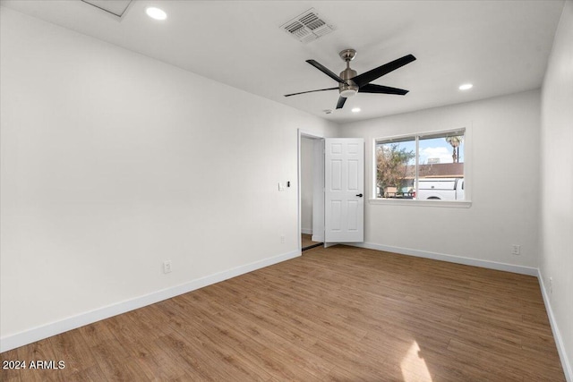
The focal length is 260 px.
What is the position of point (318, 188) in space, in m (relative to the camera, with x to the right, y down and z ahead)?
(0.67, -0.06, 5.57)

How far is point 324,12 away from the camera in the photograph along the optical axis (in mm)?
2037

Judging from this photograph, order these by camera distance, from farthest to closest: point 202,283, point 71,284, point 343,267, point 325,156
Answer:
1. point 325,156
2. point 343,267
3. point 202,283
4. point 71,284

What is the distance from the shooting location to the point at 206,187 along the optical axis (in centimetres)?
332

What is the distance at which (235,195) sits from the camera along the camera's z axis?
12.0ft

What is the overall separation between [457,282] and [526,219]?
1.47 m

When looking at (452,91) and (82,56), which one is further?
(452,91)

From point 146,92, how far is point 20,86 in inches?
38.1

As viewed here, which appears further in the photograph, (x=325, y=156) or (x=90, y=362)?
(x=325, y=156)

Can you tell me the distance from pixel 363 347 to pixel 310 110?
378 cm

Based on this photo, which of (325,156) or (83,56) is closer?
(83,56)

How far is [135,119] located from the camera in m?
2.71

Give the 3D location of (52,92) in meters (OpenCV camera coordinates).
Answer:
(-1.97, -0.83, 2.22)

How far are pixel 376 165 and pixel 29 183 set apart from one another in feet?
16.5

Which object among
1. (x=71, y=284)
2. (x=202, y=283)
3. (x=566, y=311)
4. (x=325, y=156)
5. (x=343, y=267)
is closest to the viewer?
(x=566, y=311)

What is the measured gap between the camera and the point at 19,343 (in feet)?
6.73

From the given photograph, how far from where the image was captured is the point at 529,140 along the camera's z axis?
3.69m

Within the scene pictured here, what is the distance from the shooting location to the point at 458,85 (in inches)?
138

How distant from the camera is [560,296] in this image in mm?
2051

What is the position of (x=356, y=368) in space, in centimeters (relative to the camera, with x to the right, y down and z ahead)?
(49, 123, 182)

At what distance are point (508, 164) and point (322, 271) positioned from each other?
3.15 m

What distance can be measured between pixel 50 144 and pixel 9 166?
1.03 ft

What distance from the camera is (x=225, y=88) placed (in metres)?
3.52
